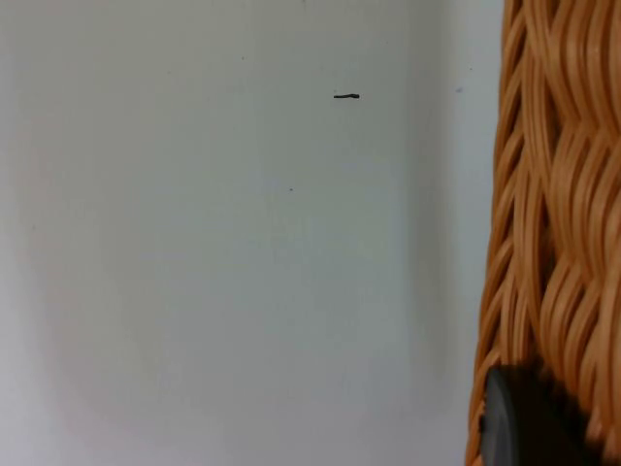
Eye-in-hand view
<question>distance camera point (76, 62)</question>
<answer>about 27 cm</answer>
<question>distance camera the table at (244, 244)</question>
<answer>about 30 cm</answer>
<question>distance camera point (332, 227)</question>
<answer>about 32 cm</answer>
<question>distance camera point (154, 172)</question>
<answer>about 28 cm</answer>
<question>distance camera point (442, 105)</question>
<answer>about 33 cm</answer>
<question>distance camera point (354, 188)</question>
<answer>about 32 cm</answer>
